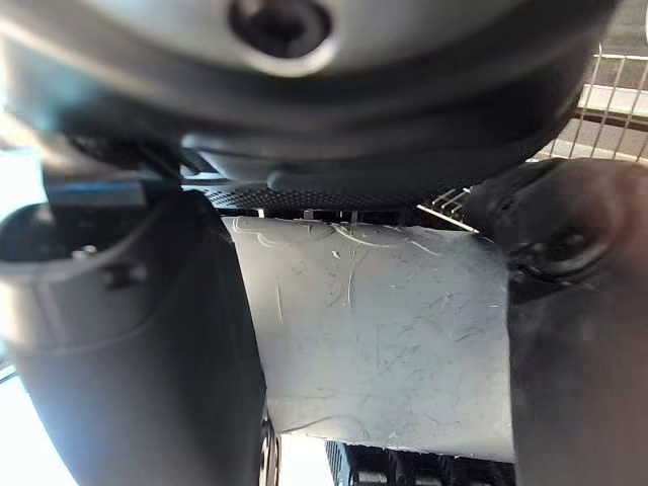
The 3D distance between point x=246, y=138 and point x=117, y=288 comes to 3.0cm.
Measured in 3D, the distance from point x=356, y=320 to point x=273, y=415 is 3.4cm.
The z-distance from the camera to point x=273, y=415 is 8.3cm.
